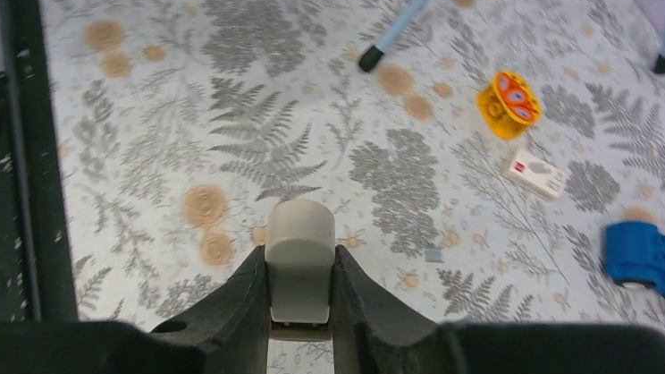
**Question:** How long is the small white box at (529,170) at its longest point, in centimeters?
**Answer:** 5.7 cm.

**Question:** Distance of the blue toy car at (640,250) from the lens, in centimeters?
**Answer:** 33.6 cm.

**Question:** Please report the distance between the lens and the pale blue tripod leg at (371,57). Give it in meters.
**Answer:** 0.394 m.

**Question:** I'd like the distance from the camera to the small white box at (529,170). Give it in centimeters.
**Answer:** 37.3 cm.

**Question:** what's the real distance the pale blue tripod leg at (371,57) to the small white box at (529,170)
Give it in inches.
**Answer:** 7.5 in.

